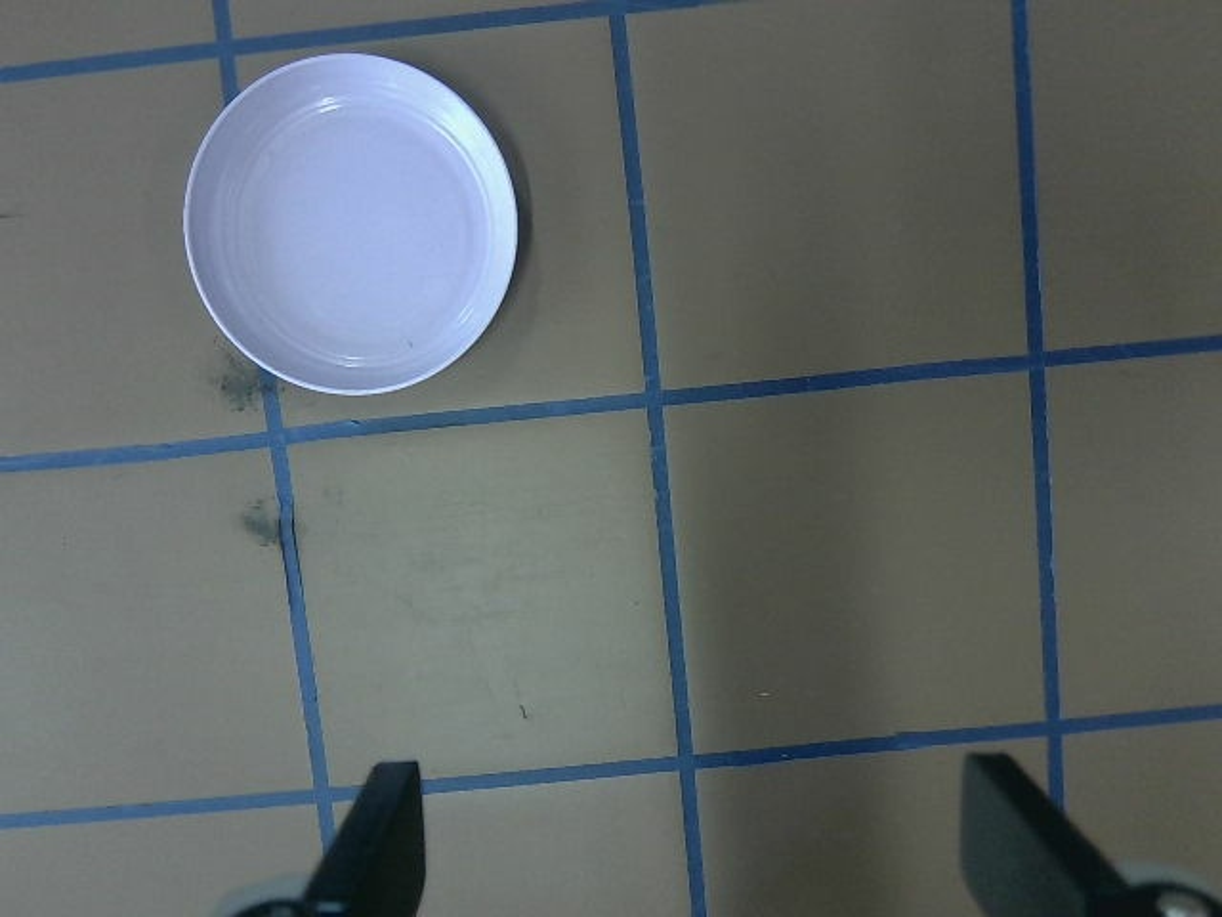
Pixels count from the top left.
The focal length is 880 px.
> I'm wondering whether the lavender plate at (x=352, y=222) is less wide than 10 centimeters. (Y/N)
N
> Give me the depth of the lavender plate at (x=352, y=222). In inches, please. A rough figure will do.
~21 inches
